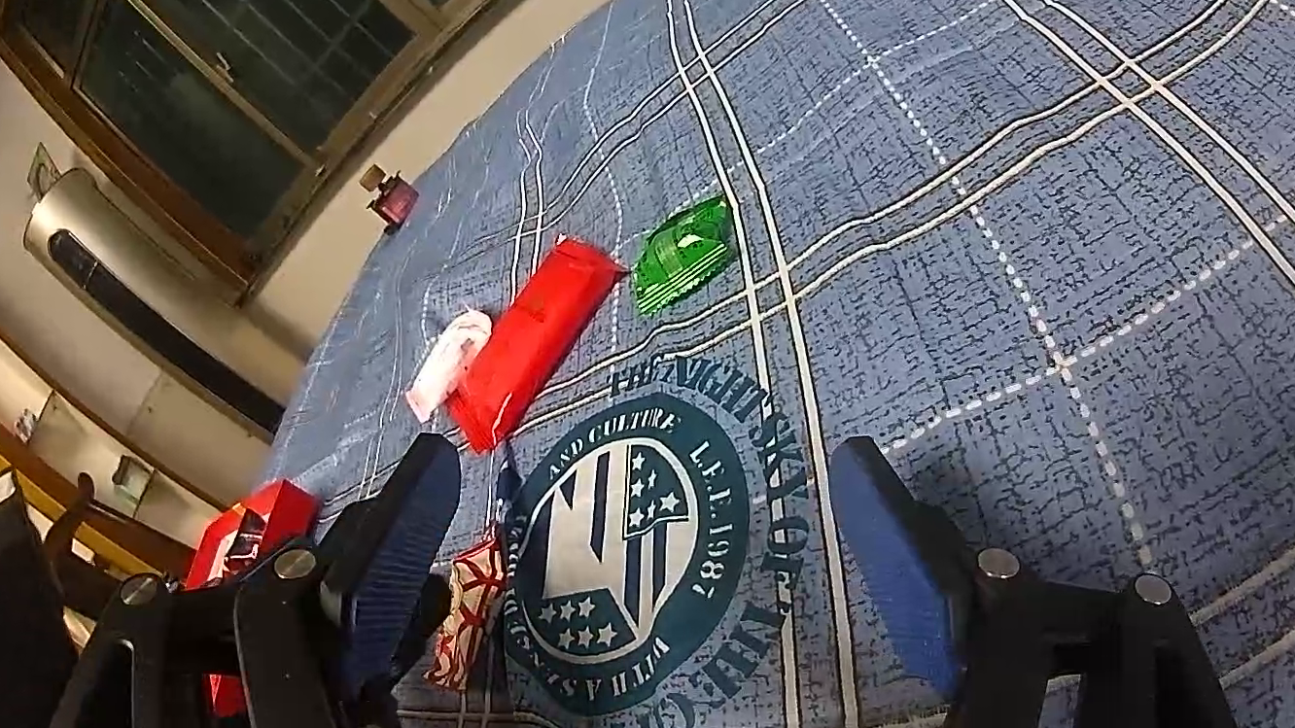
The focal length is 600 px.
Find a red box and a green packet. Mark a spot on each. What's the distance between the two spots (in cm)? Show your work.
Red box: at (247, 532), depth ≈ 34.2 cm
Green packet: at (690, 247), depth ≈ 24.8 cm
Gap across the image ≈ 36.6 cm
Depth gap = 34.2 - 24.8 = 9.4 cm
Distance = √(gap across the image² + depth gap²) = √(36.6² + 9.4²) = 37.8 cm
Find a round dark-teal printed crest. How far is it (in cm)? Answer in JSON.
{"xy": [631, 519], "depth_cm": 18.7}
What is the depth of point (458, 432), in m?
0.30
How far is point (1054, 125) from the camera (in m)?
0.16
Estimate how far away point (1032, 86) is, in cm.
17.1
